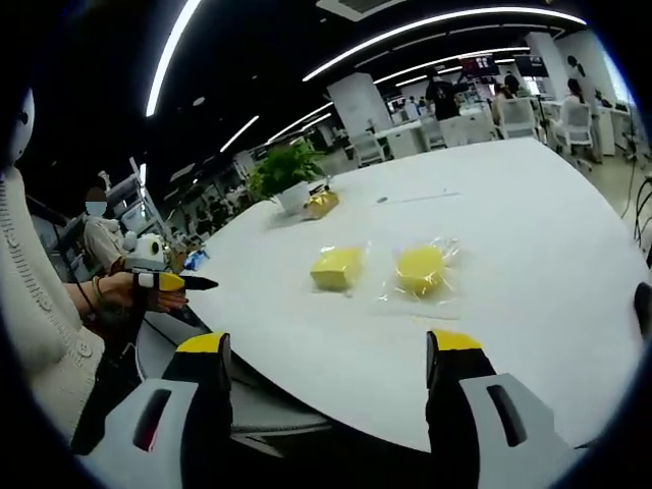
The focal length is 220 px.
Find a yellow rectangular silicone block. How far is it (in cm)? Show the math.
Pixel: (338, 267)
Edges: (312, 269), (361, 269)
Size in the image = 361 − 312 = 49 px
Actual size ≈ 9.5 cm
Distance from the camera = focal length × actual size ÷ size in the image = 220 × 9.5 ÷ 49 = 42.7 cm
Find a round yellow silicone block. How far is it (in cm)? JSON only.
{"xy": [420, 269], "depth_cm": 29.3}
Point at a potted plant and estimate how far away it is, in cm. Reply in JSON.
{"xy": [281, 177], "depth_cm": 89.1}
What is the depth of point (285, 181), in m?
0.904
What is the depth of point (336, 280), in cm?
39.6
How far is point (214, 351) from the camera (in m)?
0.081
